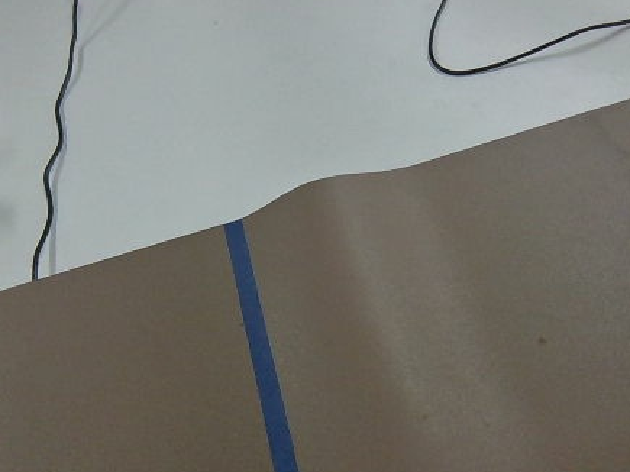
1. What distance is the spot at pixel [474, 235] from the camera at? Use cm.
I'd say 32.7 cm.
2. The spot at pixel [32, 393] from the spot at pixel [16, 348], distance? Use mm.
Best guess: 29 mm.
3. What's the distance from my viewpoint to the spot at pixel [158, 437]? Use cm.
It's about 29.7 cm away.
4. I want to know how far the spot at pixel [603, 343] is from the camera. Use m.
Looks like 0.283 m.
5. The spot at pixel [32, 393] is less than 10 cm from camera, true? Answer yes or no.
No
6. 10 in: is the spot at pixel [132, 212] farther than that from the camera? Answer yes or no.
Yes
